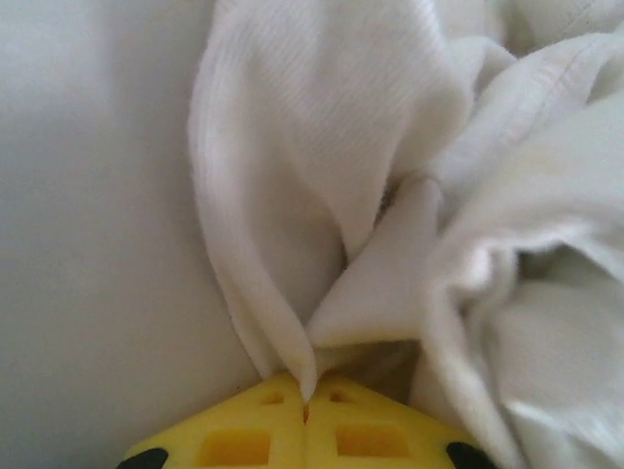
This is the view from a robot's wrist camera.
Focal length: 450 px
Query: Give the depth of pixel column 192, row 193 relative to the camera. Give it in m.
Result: The depth is 0.069 m.
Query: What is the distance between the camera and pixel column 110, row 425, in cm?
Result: Pixel column 110, row 425 sits about 6.4 cm away.
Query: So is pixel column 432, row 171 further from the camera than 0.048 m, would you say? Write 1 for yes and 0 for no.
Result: 1
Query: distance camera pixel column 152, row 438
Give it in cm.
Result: Pixel column 152, row 438 sits about 6.6 cm away.
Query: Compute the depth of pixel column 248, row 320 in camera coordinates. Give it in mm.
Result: Somewhere near 80 mm.
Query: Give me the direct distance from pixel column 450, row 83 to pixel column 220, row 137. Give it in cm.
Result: That's roughly 4.1 cm.
